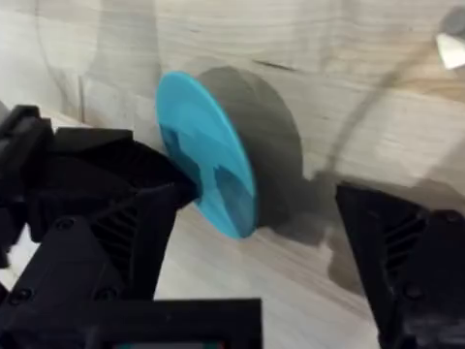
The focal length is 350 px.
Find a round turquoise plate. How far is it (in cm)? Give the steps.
Position in the image: (205, 150)
Endpoints: (163, 75), (252, 231)
Size in the image = √((252 − 163)² + (231 − 75)²) = 180 px
Real size ≈ 11.3 cm
Depth = focal length × real size / size in the image = 350 × 11.3 / 180 = 22.0 cm
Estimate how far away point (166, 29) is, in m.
0.26
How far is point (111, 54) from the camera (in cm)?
30.2
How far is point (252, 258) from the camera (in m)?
0.26
